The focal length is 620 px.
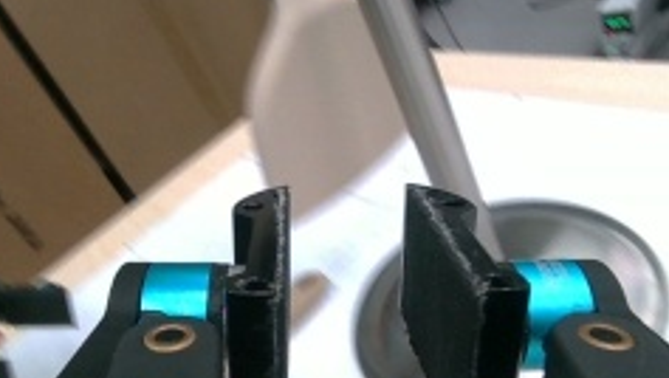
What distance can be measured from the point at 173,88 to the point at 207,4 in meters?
0.29

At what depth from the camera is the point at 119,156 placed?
1.95 metres

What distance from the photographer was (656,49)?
1.59 meters

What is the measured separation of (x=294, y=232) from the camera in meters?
0.42

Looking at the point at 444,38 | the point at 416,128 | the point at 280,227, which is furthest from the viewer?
the point at 444,38

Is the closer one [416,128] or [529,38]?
[416,128]

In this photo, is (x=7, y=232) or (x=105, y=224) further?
(x=105, y=224)

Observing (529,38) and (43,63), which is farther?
(529,38)

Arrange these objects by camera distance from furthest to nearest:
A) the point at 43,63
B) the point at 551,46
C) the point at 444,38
the point at 444,38 → the point at 551,46 → the point at 43,63

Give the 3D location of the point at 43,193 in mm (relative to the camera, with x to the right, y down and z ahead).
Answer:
(-905, 13, 1838)

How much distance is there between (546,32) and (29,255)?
69.56 inches

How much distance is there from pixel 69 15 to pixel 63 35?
0.06 metres

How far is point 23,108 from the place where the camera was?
1.75m

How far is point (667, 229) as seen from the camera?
30.4 centimetres

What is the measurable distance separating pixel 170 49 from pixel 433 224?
1.99m

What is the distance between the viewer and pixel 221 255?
0.44m

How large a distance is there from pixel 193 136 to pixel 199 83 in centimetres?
18.1

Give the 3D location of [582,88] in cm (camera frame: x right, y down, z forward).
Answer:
(17.5, -7.1, 45.4)

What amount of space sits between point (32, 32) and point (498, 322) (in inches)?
75.85

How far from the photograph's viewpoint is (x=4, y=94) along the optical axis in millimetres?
1716

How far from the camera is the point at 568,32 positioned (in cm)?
192.6

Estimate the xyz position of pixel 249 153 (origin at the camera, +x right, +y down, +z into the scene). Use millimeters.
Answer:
(-78, -32, 559)

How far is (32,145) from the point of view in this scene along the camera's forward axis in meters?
1.79
